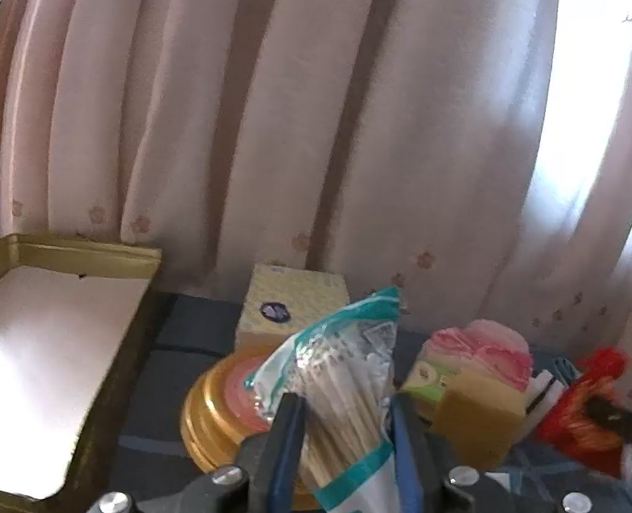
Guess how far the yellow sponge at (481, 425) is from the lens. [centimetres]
~20.6 cm.
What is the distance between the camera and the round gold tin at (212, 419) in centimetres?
~16.9 cm.
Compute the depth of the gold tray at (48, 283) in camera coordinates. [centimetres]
~31.2 cm.
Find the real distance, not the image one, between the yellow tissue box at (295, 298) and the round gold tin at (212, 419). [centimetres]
~14.6 cm.
